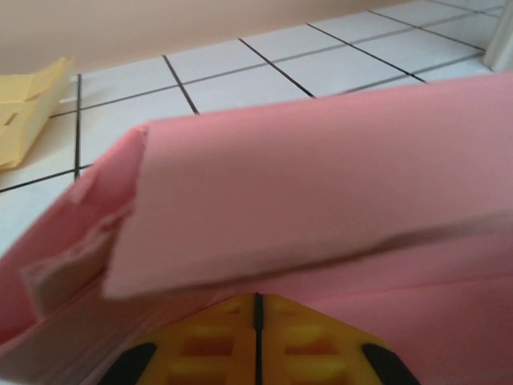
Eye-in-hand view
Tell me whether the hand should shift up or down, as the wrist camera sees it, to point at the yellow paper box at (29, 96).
Up.
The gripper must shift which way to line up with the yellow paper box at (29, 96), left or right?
Left.
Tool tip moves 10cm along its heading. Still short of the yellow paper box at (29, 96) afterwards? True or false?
True.
